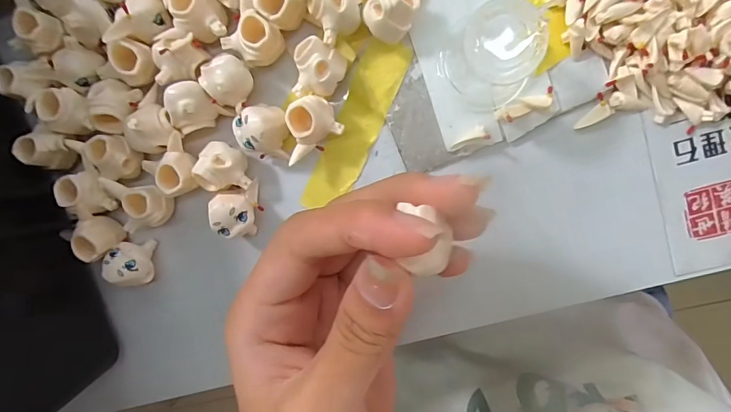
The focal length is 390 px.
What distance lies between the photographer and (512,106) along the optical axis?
0.16 meters

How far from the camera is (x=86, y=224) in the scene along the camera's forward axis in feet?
0.56

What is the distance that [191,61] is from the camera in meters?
0.16

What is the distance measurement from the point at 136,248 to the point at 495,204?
0.530 feet

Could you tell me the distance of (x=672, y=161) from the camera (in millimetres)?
164

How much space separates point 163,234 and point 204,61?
0.278 feet

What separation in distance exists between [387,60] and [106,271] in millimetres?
151

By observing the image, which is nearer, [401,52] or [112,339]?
[401,52]

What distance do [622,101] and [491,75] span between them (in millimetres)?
69

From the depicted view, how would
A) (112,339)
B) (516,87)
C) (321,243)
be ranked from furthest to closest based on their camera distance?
(112,339) > (516,87) > (321,243)

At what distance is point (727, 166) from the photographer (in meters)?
0.16

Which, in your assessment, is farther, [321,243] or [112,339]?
[112,339]

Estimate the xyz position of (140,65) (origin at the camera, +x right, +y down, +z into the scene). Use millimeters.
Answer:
(-93, -58, 161)

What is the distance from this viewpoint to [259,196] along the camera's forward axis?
0.18 metres

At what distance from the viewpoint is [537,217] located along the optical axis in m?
0.17

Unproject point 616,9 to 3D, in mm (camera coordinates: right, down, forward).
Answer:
(94, -74, 147)

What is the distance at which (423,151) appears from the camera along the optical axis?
0.17m

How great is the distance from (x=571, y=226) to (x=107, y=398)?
24.1 cm

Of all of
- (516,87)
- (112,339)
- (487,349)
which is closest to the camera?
(516,87)

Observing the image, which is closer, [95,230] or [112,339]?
[95,230]

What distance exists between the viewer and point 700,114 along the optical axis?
0.514 feet

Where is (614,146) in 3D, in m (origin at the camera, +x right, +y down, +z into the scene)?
(0.104, -0.025, 0.164)

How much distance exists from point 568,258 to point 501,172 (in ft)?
0.15
